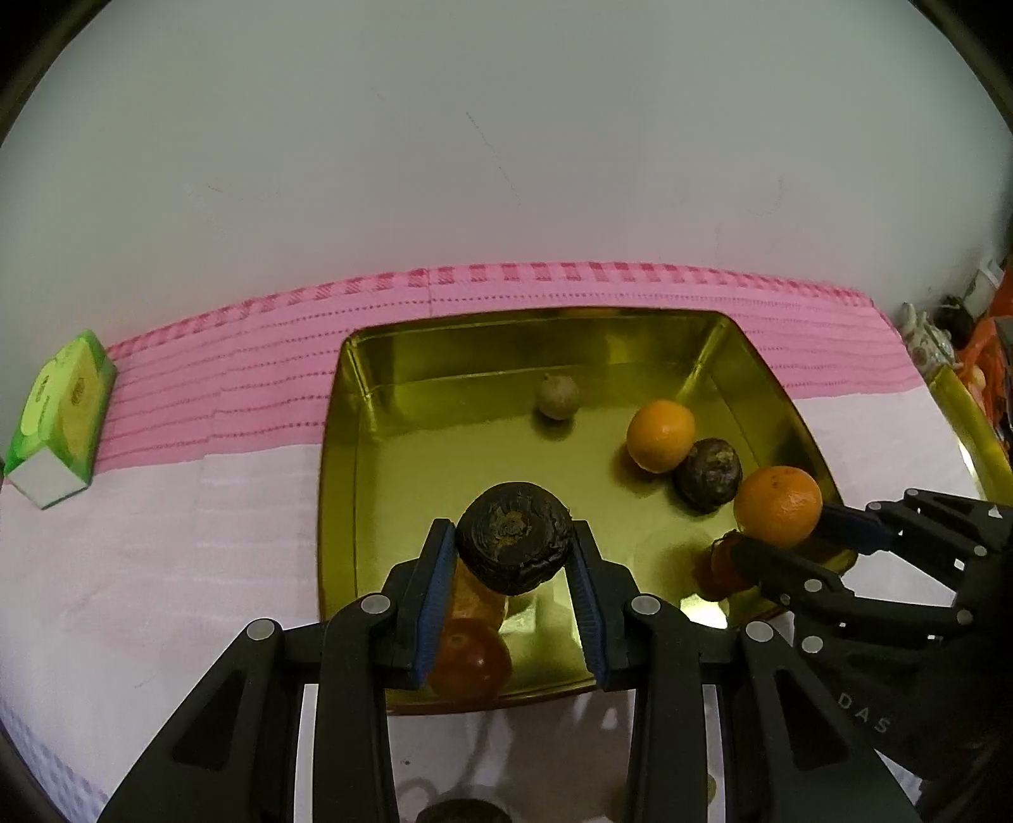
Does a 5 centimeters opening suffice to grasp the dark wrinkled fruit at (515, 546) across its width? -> Yes.
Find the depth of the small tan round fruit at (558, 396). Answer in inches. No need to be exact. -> 8
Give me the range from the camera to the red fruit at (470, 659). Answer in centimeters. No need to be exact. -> 10
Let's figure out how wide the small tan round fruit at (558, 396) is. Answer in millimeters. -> 23
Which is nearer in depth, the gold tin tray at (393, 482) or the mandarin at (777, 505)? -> mandarin
